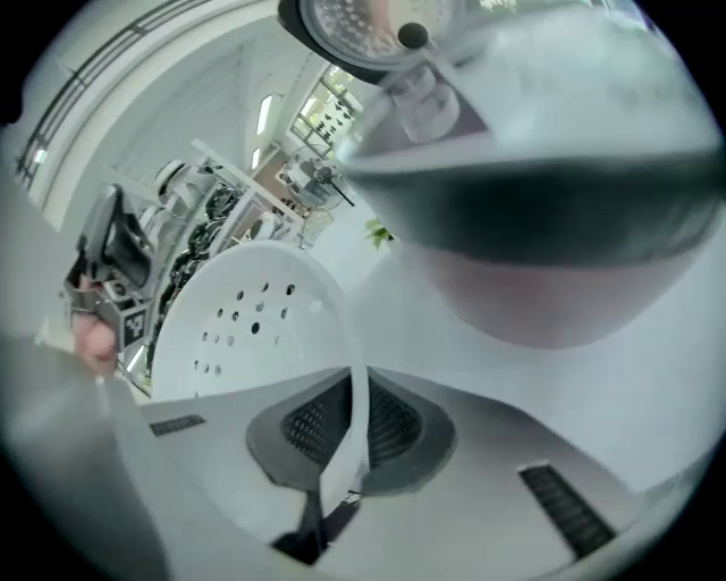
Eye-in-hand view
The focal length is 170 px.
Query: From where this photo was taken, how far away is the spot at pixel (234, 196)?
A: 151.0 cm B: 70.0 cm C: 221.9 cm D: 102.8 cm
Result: D
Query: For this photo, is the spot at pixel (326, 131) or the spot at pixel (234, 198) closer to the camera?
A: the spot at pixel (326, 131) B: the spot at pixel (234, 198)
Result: B
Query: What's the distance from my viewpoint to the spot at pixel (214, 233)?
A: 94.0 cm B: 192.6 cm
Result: A
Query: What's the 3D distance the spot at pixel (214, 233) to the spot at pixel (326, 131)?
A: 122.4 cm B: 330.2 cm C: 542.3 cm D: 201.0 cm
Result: C
